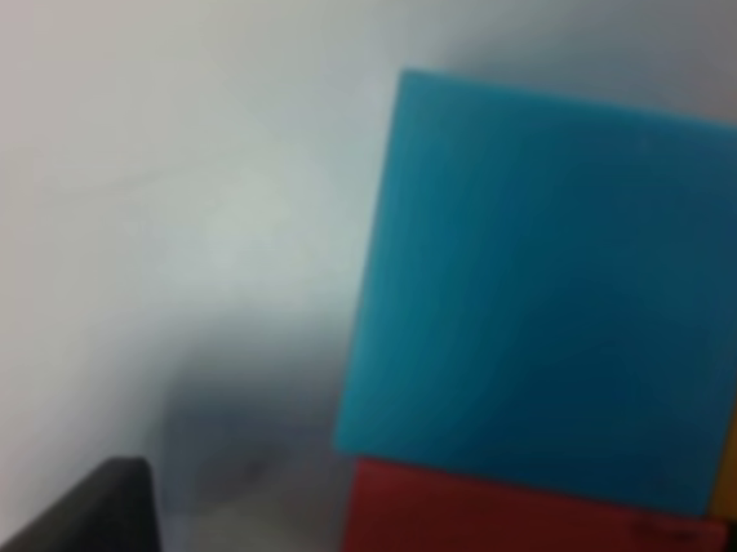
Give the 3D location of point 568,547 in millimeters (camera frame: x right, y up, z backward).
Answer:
(22, -30, -87)

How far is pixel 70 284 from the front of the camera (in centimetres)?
12.7

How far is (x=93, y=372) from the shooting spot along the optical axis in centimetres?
12.8

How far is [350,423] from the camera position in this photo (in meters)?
0.09

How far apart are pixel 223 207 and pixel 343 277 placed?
2.2cm

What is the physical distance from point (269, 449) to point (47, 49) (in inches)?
2.85

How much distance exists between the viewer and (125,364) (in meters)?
0.13

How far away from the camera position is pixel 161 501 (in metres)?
0.13

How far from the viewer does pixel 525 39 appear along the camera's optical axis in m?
0.12

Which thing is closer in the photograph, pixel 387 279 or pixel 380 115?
pixel 387 279

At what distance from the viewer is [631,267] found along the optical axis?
8.4 cm

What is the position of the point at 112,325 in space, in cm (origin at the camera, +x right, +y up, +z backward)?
(-4.2, -0.8, -12.7)

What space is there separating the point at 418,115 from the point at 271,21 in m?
0.05

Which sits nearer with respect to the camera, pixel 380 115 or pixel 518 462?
pixel 518 462

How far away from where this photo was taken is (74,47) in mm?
122

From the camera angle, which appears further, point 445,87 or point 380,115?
point 380,115

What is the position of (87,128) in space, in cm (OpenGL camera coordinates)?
(-4.4, 2.3, -12.3)

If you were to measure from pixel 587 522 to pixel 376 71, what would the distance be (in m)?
0.07

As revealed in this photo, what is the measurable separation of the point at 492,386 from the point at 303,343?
46 millimetres

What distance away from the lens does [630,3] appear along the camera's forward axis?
0.12 metres
